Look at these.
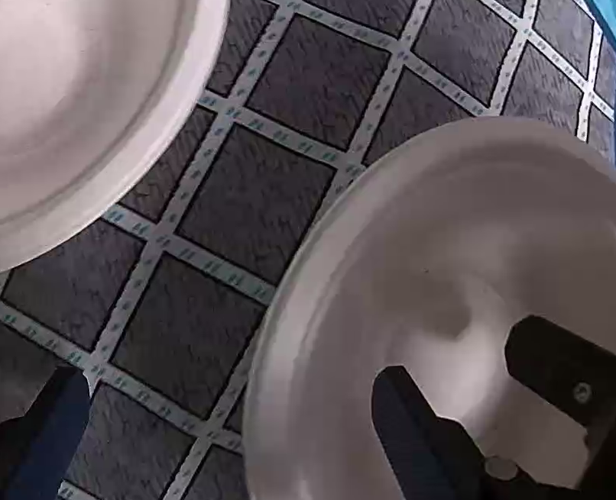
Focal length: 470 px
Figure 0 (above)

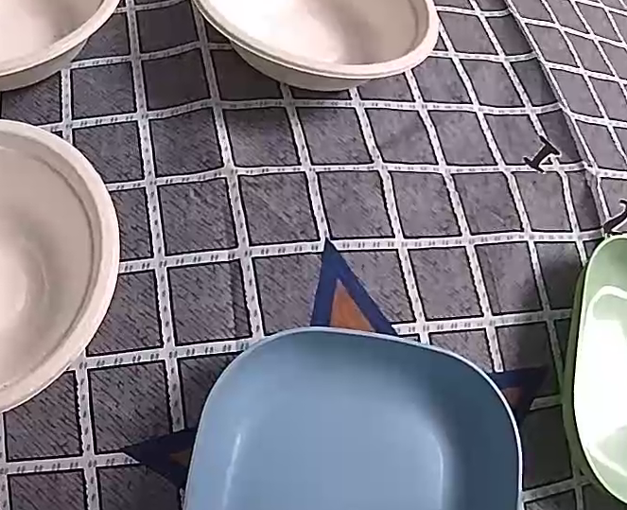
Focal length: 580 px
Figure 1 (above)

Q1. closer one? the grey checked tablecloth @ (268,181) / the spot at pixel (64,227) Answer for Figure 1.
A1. spot at pixel (64,227)

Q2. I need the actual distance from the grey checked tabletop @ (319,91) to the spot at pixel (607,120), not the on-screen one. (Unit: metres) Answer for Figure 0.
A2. 0.162

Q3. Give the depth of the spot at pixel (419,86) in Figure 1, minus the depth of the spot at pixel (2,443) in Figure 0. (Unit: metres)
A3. 0.274

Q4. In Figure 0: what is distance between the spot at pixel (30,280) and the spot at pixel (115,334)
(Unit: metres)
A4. 0.037

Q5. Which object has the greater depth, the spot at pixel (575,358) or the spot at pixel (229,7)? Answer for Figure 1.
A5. spot at pixel (229,7)

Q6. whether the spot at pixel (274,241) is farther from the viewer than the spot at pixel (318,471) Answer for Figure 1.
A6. yes

